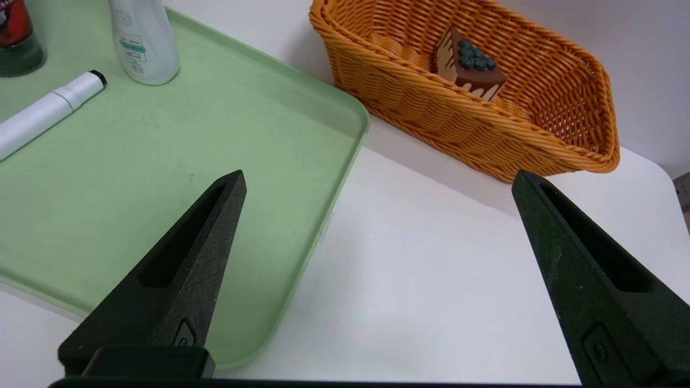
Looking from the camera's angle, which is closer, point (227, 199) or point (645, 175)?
point (227, 199)

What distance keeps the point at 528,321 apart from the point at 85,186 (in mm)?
353

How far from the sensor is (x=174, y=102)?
301 mm

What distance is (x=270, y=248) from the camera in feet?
0.841

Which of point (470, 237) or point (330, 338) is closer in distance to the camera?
point (330, 338)

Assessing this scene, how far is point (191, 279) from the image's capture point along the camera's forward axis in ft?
0.253

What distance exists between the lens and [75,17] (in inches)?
12.54

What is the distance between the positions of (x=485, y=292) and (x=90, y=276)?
28.6 centimetres

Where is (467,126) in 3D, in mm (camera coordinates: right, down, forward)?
(107, -62, 312)

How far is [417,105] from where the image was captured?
0.319m

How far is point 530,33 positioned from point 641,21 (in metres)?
0.106

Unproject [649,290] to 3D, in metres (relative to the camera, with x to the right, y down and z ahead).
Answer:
(0.064, 0.020, 0.073)

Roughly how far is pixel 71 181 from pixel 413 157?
0.923 feet

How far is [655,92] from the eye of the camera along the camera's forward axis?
1.356 ft

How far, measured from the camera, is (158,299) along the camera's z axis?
69 millimetres

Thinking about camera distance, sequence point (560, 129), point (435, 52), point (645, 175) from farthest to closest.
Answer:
point (645, 175)
point (435, 52)
point (560, 129)

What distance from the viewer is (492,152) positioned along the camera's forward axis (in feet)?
1.082

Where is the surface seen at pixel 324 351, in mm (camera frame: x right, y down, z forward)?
(-16, 103, 231)

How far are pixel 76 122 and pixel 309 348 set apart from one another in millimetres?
243

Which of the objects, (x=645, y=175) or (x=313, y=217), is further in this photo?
(x=645, y=175)

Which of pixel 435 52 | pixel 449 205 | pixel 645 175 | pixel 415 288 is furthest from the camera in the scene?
pixel 645 175

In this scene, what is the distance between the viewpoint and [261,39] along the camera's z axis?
381mm

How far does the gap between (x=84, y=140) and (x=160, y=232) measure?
3.82 inches
